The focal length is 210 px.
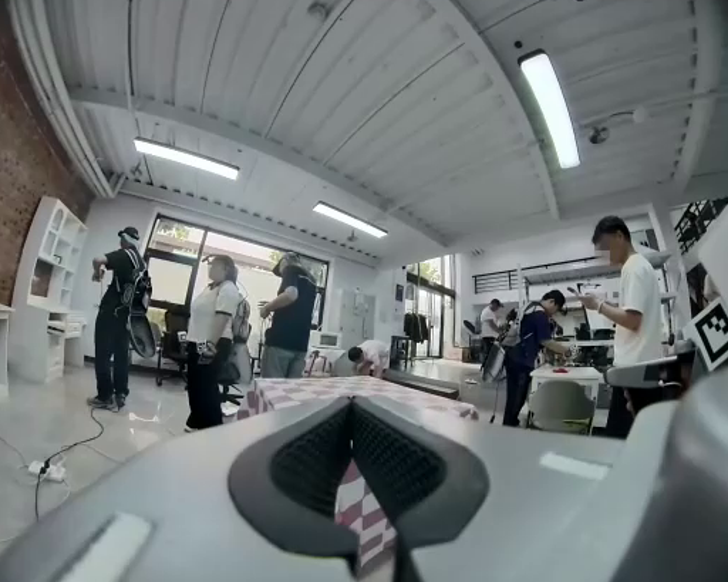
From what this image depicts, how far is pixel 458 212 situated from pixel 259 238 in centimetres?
362.2

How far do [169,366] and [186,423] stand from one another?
6.031ft

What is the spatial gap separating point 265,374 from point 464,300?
6427 millimetres

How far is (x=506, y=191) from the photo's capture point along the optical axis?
2.44m

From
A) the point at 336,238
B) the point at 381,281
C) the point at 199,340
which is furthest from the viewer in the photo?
the point at 381,281

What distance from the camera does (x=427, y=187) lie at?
2605mm

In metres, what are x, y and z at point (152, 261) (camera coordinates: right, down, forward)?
(-3.593, -0.526, 2.697)

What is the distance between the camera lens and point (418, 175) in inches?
96.56

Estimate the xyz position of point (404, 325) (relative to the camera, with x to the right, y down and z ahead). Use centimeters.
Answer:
(115.3, 96.8, 599.3)

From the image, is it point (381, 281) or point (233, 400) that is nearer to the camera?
point (233, 400)

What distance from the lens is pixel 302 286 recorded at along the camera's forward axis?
1.67 meters

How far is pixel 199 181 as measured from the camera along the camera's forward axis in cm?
253.9

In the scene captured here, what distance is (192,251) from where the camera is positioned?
10.298 feet

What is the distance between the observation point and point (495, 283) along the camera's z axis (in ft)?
20.18

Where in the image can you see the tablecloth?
[324,393]

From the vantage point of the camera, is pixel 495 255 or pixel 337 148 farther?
pixel 495 255

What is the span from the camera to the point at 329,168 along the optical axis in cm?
241.6

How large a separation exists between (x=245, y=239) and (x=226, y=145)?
2.08m
